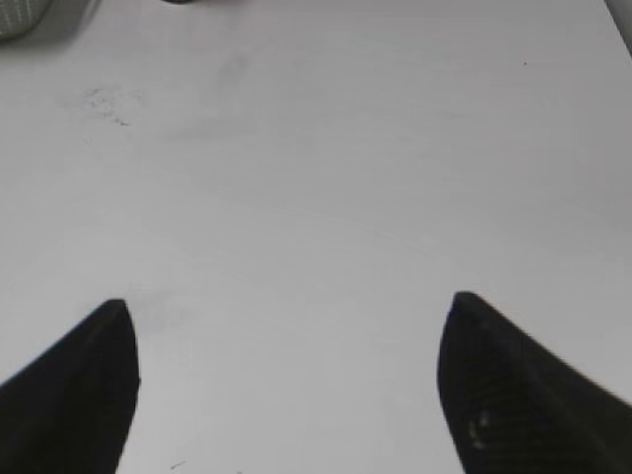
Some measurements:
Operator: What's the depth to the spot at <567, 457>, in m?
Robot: Depth: 0.075 m.
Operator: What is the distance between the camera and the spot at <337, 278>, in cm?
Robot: Estimated at 35.7 cm.
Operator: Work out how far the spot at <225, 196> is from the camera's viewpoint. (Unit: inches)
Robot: I'd say 15.4 in.
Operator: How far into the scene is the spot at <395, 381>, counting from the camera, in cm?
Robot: Roughly 32.1 cm.
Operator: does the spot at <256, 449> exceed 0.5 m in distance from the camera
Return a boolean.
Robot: false
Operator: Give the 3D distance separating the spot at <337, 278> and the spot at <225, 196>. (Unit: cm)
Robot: Close to 9.6 cm.
